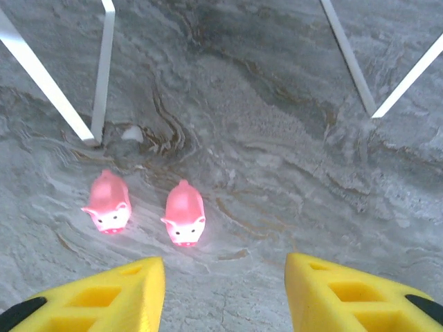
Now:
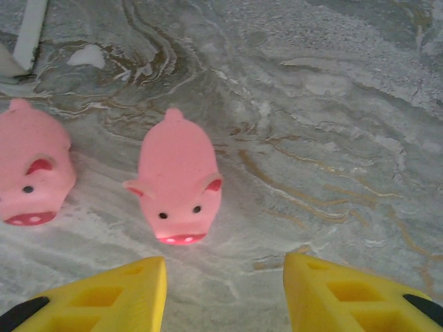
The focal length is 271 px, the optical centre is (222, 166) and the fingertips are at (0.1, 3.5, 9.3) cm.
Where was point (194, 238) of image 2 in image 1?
[191, 244]
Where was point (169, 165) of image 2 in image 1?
[182, 210]
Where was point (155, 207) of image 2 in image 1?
[174, 229]
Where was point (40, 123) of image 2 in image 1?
[118, 184]
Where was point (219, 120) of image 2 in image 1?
[207, 179]
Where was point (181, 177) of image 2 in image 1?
[186, 216]
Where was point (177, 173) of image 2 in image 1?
[185, 214]
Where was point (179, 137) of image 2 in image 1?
[186, 196]
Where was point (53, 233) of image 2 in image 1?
[121, 237]
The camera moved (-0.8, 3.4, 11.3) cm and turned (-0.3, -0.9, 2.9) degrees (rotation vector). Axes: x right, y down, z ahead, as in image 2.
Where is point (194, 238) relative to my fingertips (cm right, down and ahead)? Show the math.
Match in image 1: (191, 244)
Lens distortion: small
Corrected for the turn = (191, 244) rotated by (0.3, 0.9, -2.9) degrees = (199, 244)
Parallax in y = 244 - 238 = 6 px, too small to triangulate
Depth by eye ≈ 9.9 cm
Right of the camera = (x - centre x) × depth / focal length = (194 - 222) × 9.9 / 271 = -1.0 cm
Down from the camera = (y - centre y) × depth / focal length = (238 - 166) × 9.9 / 271 = 2.6 cm
Offset = (right, down, depth) - fingertips = (-1.0, 2.6, 9.9) - (0.1, 3.5, 9.3) = (-1.1, -0.9, 0.6) cm
Between the fingers? maybe
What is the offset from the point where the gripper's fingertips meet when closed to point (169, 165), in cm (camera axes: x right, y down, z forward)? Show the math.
Match in image 1: (182, 210)
Lens distortion: small
Corrected for the turn = (182, 210) rotated by (0.3, 0.9, -2.9) degrees = (189, 210)
Parallax in y = 210 - 165 = 45 px
Pixels from centre = 210 - 166 = 44 px
Depth = (focal length × move down - pixels from centre × move ahead) / parallax = (271 × 3.4 - 44 × 11.3) / 45 = (921.4 - 497.2) / 45 = 424.2 / 45 = 9.4 cm
Right of the camera = (x - centre x) × depth / focal length = (169 - 222) × 9.4 / 271 = -1.8 cm
Down from the camera = (y - centre y) × depth / focal length = (165 - 166) × 9.4 / 271 = 0.0 cm
Offset = (right, down, depth) - fingertips = (-1.8, 0.0, 9.4) - (0.1, 3.5, 9.3) = (-1.9, -3.5, 0.1) cm
Between the fingers? no
